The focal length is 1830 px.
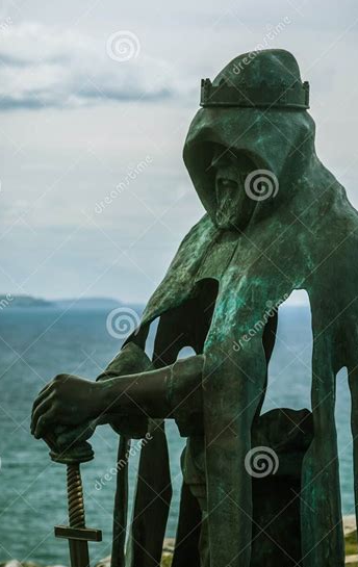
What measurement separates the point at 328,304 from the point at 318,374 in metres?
0.40

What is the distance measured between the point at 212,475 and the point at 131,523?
4.39 feet

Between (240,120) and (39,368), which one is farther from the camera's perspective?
(39,368)

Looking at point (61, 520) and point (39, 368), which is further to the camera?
point (39, 368)

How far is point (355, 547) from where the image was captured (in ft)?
47.1

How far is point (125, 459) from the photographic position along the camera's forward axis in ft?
37.1

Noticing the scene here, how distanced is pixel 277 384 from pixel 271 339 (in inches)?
1379

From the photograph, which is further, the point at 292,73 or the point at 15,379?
the point at 15,379

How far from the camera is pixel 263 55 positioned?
1075cm

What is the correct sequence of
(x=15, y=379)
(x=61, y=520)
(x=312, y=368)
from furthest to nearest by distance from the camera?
(x=15, y=379)
(x=61, y=520)
(x=312, y=368)

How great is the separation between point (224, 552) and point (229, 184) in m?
2.18

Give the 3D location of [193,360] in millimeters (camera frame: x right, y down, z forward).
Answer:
(80, 441, 10489)

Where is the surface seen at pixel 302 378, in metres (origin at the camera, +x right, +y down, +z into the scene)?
(3.27, 2.51, 48.66)

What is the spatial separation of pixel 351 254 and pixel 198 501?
1.89m

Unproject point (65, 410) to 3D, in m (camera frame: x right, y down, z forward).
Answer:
(-0.66, 0.73, 10.60)

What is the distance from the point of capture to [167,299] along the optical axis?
11182mm

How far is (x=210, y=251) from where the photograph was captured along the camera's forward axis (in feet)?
36.6

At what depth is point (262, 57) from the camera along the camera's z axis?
423 inches

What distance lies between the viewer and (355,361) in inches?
407

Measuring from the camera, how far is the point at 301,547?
10597 mm

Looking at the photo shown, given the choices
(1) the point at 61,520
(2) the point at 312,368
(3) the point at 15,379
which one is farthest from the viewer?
(3) the point at 15,379

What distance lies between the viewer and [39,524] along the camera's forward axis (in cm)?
3335

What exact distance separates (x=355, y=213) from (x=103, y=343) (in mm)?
51370
